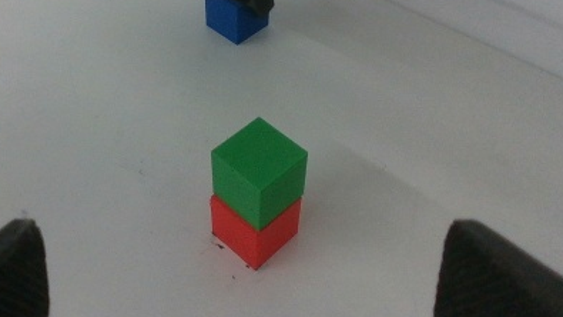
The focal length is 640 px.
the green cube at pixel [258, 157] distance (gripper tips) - 33.7 cm
